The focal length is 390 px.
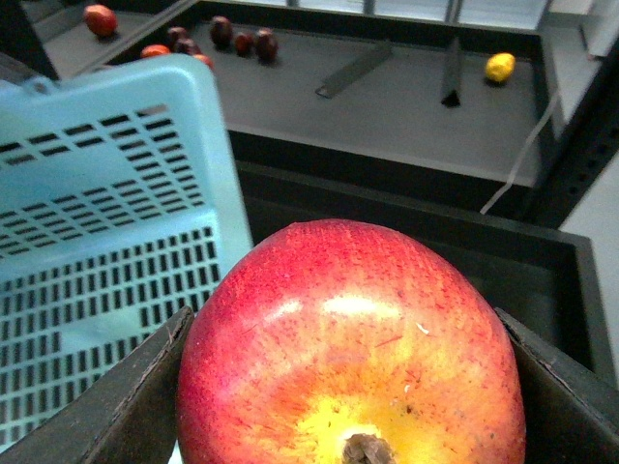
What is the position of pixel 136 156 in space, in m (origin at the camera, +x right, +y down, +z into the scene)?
(-0.162, -0.075, 0.358)

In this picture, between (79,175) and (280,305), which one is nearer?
(280,305)

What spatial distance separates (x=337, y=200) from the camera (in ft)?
2.32

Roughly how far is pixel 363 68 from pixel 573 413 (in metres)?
1.15

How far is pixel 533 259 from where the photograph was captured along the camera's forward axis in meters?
0.65

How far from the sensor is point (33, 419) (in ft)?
1.16

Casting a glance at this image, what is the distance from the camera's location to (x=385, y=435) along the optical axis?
0.07 metres

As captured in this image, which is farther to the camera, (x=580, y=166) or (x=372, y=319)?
(x=580, y=166)

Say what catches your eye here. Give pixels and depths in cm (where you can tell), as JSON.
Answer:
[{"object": "dark shelf", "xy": [387, 107]}, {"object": "red apple", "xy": [348, 320], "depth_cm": 6.6}]

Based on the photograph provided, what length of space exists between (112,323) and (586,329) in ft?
1.95

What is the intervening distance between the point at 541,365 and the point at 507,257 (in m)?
0.66

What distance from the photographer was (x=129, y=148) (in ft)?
1.15

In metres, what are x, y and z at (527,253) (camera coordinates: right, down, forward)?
(0.369, 0.029, 0.647)

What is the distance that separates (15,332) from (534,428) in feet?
1.58

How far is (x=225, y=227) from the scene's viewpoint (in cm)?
23.7

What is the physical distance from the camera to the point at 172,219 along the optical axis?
1.437ft

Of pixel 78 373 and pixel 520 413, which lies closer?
pixel 520 413

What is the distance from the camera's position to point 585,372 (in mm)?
72
